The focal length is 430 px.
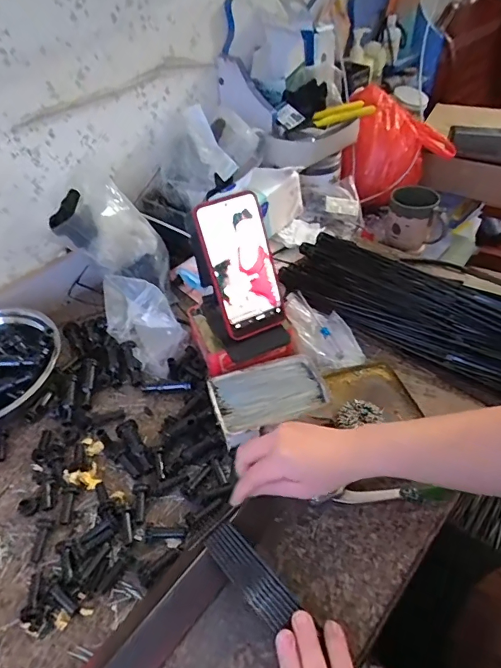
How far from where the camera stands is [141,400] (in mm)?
547

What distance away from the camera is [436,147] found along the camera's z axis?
33.62 inches

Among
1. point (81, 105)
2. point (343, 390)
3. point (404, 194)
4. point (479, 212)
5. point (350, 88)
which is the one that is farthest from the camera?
point (479, 212)

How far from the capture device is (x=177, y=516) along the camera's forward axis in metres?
0.437

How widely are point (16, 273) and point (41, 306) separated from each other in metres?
0.069

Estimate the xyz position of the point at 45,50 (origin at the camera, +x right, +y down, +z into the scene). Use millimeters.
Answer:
(-275, -380, 578)

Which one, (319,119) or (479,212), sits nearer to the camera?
(319,119)

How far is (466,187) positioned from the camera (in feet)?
3.188

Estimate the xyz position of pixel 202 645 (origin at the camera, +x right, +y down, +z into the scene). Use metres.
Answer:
(-0.040, 0.259, 0.358)

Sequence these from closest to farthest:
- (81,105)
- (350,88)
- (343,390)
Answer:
1. (343,390)
2. (81,105)
3. (350,88)

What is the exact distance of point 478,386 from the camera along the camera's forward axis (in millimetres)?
521

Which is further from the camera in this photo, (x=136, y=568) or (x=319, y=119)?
(x=319, y=119)

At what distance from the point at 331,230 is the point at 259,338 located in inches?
13.87

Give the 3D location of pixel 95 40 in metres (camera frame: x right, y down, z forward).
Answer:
(-0.222, -0.420, 0.617)

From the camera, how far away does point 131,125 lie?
722 mm

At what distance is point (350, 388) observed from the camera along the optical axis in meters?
0.542

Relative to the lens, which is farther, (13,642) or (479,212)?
(479,212)

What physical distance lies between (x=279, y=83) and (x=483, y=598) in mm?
883

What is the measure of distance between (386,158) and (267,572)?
80.3 centimetres

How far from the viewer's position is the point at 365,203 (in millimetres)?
907

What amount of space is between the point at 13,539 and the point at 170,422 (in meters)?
0.190

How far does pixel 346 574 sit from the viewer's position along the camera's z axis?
38.9cm

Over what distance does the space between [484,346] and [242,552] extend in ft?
1.227
